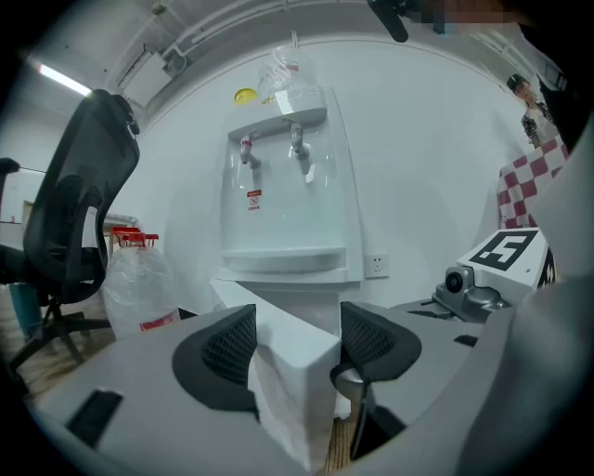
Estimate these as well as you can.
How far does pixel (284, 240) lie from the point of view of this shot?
10.4 inches
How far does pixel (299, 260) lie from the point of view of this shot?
8.1 inches
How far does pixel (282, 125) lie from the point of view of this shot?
10.6 inches
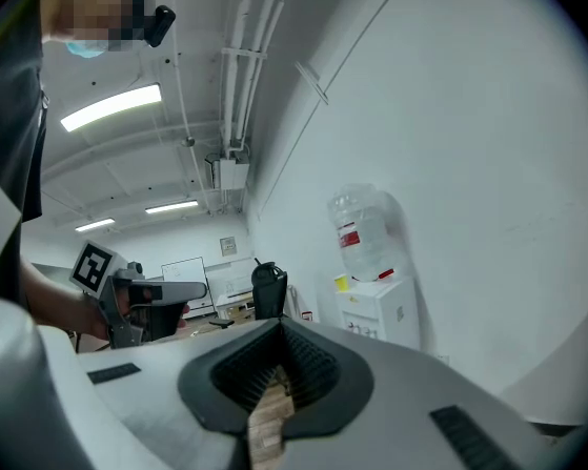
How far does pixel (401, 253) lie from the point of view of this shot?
29.0 inches
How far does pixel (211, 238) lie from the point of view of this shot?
164.1 inches
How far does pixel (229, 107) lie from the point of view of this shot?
54.3 inches
